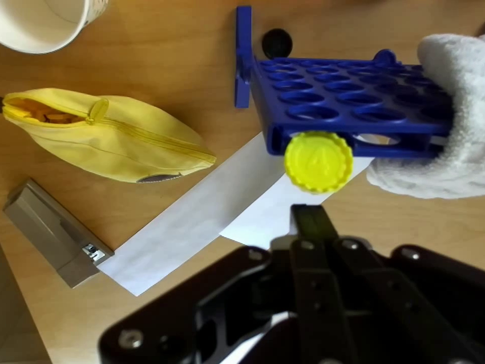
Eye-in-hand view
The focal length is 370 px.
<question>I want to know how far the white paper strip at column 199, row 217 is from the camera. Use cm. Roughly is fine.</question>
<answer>47 centimeters or so.</answer>
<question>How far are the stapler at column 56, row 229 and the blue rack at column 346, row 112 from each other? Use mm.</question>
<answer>roughly 376 millimeters</answer>
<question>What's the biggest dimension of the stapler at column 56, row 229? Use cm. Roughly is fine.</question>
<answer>Estimated 13 centimeters.</answer>
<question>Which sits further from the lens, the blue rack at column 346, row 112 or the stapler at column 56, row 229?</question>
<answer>Probably the stapler.</answer>
